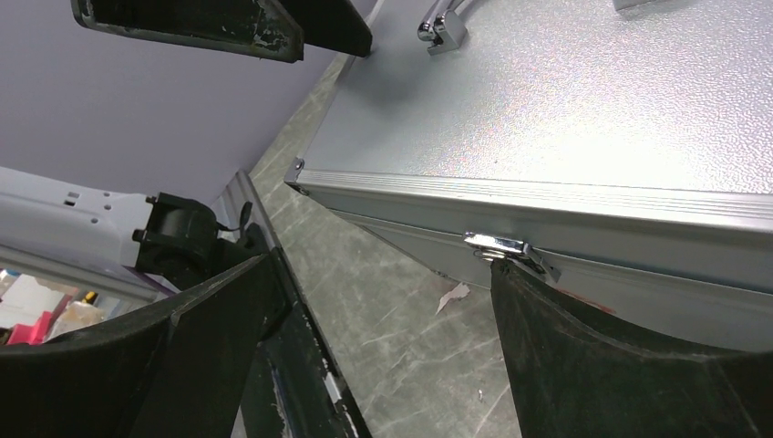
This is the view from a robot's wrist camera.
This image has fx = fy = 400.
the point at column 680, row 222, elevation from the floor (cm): 16.4
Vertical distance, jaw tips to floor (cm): 15.8
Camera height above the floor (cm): 25.9
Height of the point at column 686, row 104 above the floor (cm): 16.5
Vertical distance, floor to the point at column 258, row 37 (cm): 22.3
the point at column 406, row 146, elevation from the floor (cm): 16.3
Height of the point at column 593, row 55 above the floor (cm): 16.4
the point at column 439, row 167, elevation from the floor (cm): 16.3
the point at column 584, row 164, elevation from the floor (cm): 16.4
